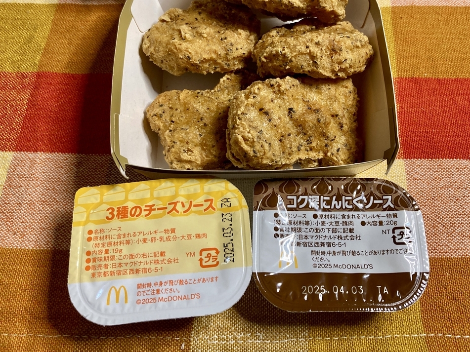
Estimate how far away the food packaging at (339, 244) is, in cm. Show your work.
Endpoints: (252, 244), (426, 244)
Real span ~ 6.4 cm
Apparent span = 426 - 252 = 174 px
Focal length ~ 480 px
Depth = focal length * real span / apparent span = 480 * 6.4 / 174 = 17.7 cm
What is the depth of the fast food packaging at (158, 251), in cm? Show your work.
Endpoints: (69, 251), (251, 251)
Real span ~ 6.5 cm
Apparent span = 251 - 69 = 182 px
Depth = focal length * real span / apparent span = 480 * 6.5 / 182 = 17.1 cm
